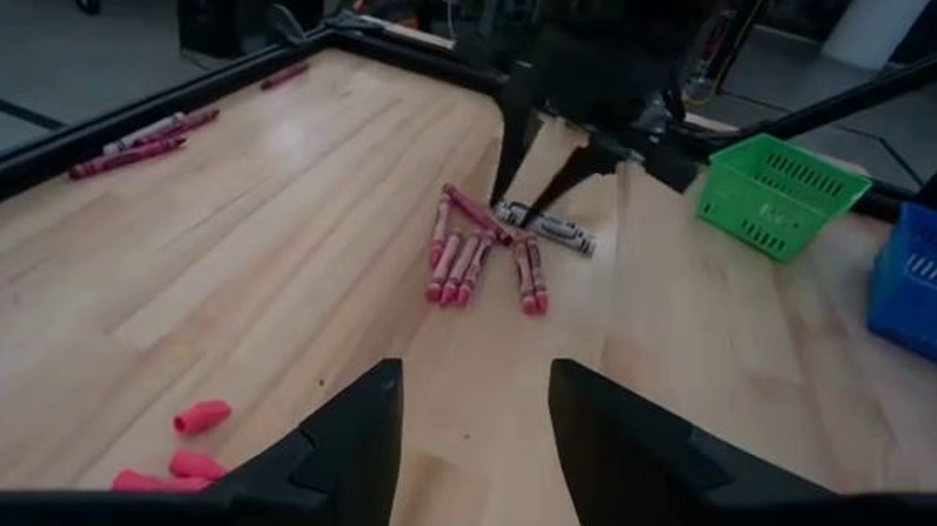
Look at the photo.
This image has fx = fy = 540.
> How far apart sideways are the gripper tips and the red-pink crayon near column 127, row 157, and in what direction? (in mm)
237 millimeters to the left
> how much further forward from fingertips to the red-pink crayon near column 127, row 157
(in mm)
Roughly 304 millimeters
